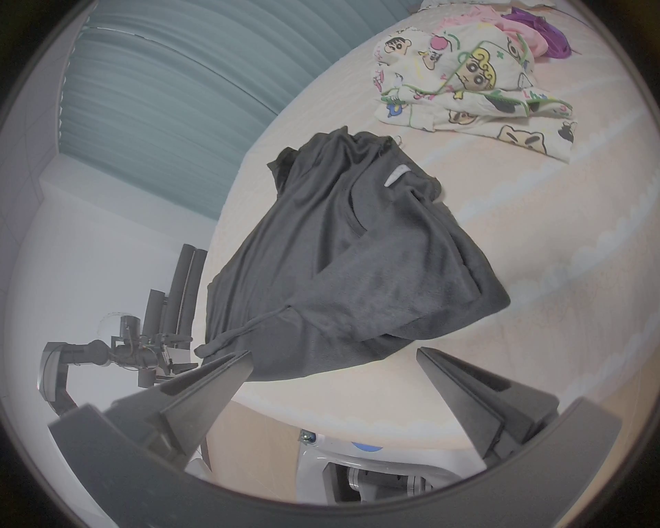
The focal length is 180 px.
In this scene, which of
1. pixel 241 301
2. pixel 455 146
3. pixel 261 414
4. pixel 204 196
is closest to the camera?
pixel 455 146

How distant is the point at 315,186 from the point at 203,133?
1860 millimetres

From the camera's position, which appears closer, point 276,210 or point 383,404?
point 383,404

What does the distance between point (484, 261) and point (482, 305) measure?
30 mm

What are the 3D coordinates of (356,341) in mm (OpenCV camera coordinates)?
(23, 64, 141)

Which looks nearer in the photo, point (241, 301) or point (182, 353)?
point (241, 301)

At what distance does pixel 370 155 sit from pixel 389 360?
225 mm

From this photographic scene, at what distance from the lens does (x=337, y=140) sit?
0.208 m

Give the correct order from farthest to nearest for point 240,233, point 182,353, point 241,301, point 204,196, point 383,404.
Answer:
point 204,196, point 182,353, point 240,233, point 241,301, point 383,404

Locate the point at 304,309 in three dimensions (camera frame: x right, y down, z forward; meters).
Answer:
(-0.026, 0.046, 0.180)

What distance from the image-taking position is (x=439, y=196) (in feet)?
0.455

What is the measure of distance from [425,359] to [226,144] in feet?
6.686

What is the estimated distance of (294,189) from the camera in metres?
0.299

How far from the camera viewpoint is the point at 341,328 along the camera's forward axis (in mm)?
150

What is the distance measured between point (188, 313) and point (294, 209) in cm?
202.4

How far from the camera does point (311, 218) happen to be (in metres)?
0.243

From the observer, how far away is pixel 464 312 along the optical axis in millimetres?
95

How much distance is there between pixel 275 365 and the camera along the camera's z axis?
0.198 meters

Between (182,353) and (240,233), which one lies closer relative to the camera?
(240,233)

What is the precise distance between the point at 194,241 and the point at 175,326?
1.078m

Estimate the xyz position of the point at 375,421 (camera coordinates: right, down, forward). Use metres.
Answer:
(0.038, 0.127, 0.113)

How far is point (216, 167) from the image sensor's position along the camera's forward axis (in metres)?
1.566

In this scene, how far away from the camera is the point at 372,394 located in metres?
0.123
